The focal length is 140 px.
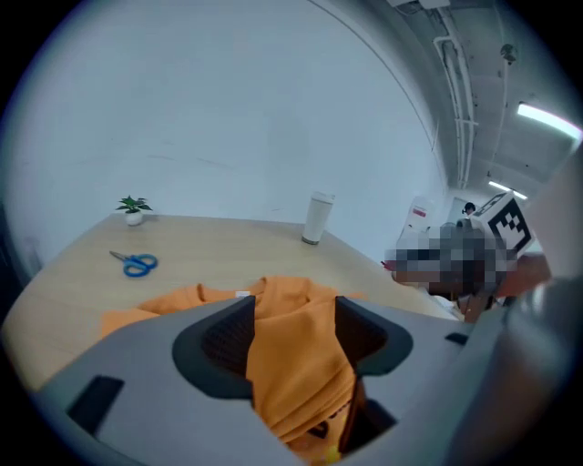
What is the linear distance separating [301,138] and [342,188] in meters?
0.379

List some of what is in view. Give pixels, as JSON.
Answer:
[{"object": "strip light", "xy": [547, 117]}]

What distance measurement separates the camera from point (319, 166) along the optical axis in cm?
65.0

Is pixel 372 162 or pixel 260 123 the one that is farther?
pixel 372 162

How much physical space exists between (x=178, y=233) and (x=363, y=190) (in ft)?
3.386

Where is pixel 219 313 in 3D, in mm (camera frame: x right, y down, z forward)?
(-46, 51, 73)

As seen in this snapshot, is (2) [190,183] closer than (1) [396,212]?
Yes

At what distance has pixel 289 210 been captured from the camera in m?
0.678

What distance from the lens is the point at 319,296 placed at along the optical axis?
0.736 ft

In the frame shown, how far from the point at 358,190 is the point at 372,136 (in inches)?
14.95

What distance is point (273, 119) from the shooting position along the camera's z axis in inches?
18.22

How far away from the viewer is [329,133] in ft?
1.948

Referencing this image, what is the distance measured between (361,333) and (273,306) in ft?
0.513

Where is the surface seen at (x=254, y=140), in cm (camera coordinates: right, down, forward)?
(-15.2, -36.1, 47.1)

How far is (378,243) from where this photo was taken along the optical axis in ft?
4.418

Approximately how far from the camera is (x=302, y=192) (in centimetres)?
67.2

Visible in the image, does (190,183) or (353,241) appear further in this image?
(353,241)

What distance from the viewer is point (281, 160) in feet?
1.822
